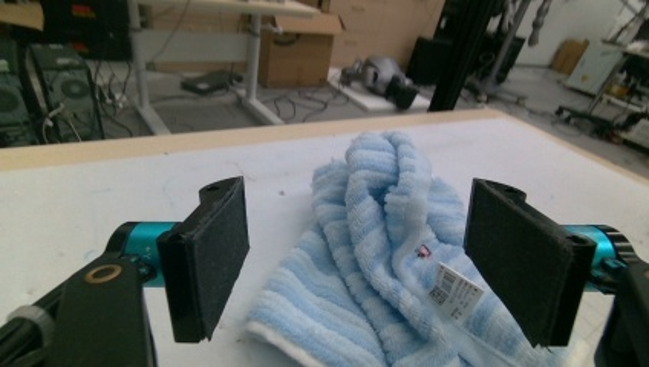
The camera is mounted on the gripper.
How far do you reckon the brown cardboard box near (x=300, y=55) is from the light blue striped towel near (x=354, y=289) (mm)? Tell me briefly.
Just about 2347 millimetres.
